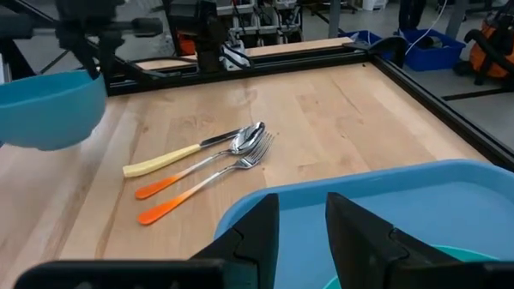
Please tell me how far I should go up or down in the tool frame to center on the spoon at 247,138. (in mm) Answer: Shift 62mm down.
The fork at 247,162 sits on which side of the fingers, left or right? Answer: Looks like left.
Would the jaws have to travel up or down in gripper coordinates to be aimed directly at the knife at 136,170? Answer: It's down in the gripper's frame.
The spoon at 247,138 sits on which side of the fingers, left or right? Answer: Looks like left.
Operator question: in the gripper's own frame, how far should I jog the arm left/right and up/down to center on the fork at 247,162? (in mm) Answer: You'd move 47mm left and 87mm down.
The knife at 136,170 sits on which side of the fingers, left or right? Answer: Looks like left.
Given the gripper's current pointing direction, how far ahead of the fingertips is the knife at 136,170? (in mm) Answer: 248mm forward.
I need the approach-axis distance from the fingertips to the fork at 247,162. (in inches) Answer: The fork at 247,162: 10.1in.
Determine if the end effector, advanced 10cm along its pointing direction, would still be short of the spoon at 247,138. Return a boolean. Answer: True
